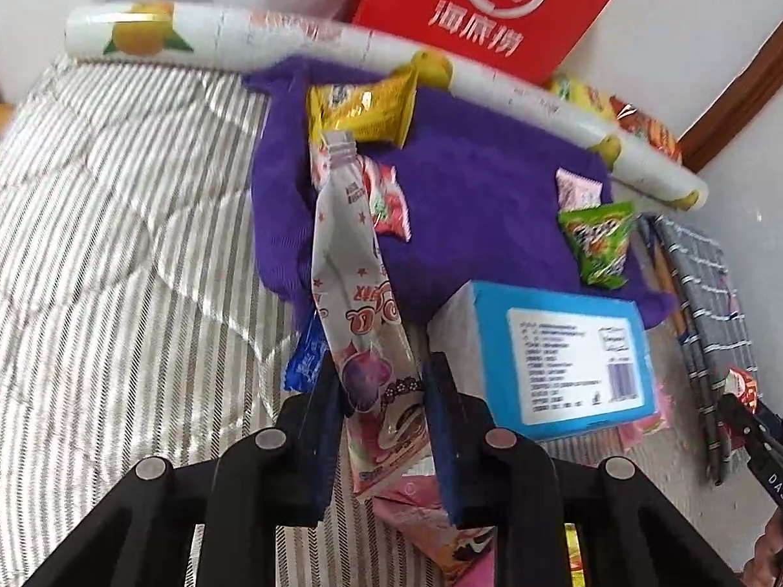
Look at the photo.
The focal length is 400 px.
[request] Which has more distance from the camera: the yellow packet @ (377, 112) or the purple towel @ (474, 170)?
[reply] The purple towel, by depth.
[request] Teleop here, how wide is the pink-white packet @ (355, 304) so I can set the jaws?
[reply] 2.2 cm wide.
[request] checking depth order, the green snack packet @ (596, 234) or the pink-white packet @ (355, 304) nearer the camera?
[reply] The pink-white packet.
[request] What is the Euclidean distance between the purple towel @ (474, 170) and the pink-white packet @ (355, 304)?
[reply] About 27.4 cm, straight-line.
